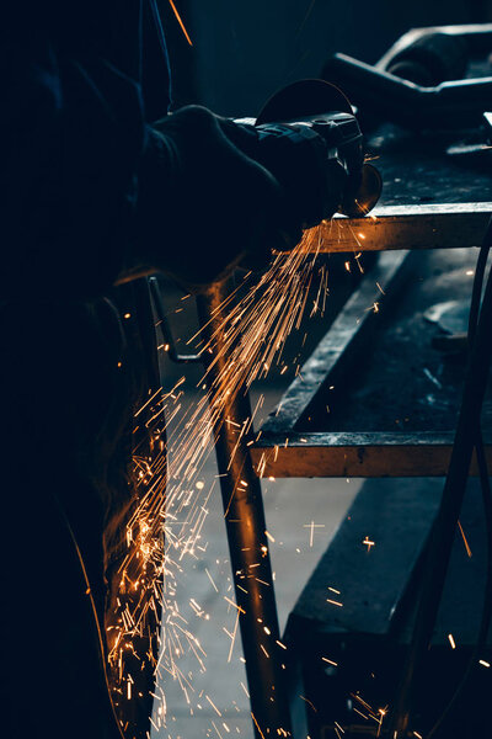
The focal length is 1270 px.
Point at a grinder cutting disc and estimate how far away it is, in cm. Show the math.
Location: (319, 105)
Endpoints: (289, 85), (375, 203)
Apparent span = sqrt((375 - 289)^2 + (203 - 85)^2) = 146 px
Physical span ≈ 13.4 cm
Depth = focal length * physical span / apparent span = 1270 * 13.4 / 146 = 116.6 cm
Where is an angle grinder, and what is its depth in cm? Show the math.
Location: (315, 152)
Endpoints: (279, 91), (352, 217)
Apparent span = sqrt((352 - 279)^2 + (217 - 91)^2) = 146 px
Physical span ≈ 12.1 cm
Depth = focal length * physical span / apparent span = 1270 * 12.1 / 146 = 105.3 cm
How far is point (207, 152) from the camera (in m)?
0.94
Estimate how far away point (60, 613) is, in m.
1.03
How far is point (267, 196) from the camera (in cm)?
97.0
